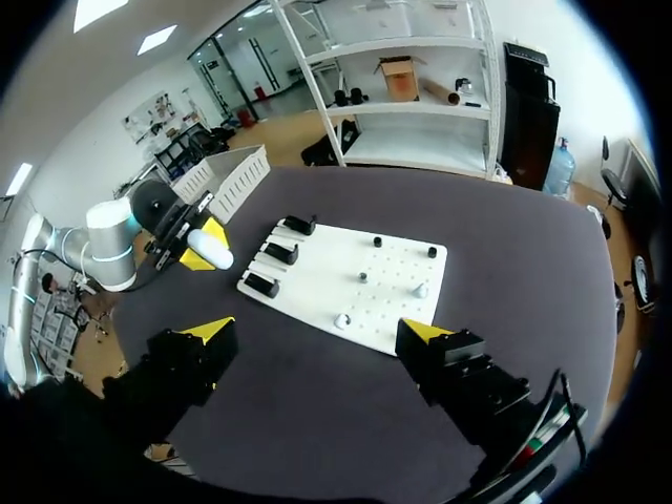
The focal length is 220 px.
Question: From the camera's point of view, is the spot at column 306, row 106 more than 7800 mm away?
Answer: no

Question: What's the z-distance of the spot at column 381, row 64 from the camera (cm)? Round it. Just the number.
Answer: 90

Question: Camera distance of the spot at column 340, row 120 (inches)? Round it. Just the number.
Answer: 81

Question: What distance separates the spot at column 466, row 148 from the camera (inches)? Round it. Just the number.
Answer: 51

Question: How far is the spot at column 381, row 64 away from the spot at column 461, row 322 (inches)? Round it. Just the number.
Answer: 52

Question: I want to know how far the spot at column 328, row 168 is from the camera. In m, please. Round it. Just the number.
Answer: 0.50

